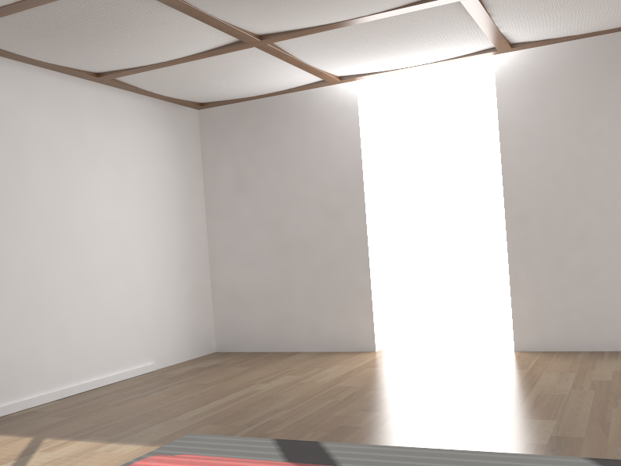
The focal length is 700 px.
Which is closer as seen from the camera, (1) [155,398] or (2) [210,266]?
(1) [155,398]

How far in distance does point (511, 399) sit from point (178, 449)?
2.37 meters

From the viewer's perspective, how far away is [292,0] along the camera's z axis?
3.85m

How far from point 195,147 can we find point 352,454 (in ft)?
17.0

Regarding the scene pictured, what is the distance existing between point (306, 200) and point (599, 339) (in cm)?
277

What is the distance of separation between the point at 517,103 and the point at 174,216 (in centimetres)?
318

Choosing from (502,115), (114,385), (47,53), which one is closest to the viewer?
(47,53)

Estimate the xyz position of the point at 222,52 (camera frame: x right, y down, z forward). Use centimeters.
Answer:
(-61, -125, 484)

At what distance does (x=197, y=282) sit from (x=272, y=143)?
1.53 m

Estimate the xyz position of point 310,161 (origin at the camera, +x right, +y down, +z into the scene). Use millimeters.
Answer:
(2, -665, 6489)

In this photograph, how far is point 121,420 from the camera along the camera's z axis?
4157 millimetres

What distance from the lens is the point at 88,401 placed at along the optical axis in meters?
4.84

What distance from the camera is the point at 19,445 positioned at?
3731mm

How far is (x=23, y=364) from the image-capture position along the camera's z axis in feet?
15.5

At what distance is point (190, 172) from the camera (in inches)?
267

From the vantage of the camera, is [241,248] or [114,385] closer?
[114,385]

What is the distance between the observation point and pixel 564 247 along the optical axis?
557 centimetres

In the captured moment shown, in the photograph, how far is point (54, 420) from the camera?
14.0 feet

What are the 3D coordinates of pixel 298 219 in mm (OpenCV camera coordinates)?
(-115, -128, 6545)

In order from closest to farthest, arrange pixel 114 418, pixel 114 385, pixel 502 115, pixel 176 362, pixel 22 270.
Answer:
pixel 114 418
pixel 22 270
pixel 114 385
pixel 502 115
pixel 176 362

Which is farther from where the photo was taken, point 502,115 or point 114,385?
point 502,115

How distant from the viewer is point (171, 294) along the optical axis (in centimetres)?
634

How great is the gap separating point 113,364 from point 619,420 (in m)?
3.77
